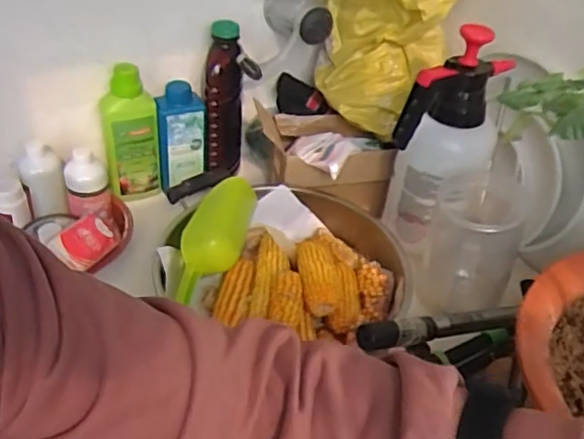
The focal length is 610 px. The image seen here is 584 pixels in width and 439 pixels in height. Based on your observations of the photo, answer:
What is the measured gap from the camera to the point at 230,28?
0.882m

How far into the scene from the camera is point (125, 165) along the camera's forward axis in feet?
3.031

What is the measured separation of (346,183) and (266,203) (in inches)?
4.89

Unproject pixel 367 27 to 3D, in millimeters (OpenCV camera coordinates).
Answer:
(114, -291, 927)

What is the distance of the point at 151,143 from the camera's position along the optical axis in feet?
2.996

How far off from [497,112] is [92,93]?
577mm

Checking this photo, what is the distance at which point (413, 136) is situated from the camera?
2.567ft

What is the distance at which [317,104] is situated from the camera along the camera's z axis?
0.983 m

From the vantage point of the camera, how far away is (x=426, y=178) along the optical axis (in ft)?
2.632

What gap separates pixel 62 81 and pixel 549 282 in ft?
2.252

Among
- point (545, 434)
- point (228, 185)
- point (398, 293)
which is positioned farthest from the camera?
point (228, 185)

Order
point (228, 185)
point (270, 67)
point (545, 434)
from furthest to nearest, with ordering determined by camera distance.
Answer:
point (270, 67)
point (228, 185)
point (545, 434)

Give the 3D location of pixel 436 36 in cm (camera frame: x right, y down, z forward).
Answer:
(21.5, -27.3, 91.3)

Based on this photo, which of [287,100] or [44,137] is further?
[287,100]

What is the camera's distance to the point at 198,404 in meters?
0.296

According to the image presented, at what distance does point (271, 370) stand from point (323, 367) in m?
0.029

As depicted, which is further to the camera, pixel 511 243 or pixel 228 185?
pixel 228 185

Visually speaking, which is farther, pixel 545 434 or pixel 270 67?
pixel 270 67

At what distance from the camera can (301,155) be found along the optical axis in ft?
2.855

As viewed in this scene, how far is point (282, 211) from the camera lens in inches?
35.30

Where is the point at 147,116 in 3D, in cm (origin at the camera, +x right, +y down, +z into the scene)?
(-20.9, -14.9, 88.6)

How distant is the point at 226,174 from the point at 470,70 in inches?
14.00

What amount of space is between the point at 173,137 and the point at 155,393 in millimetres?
667
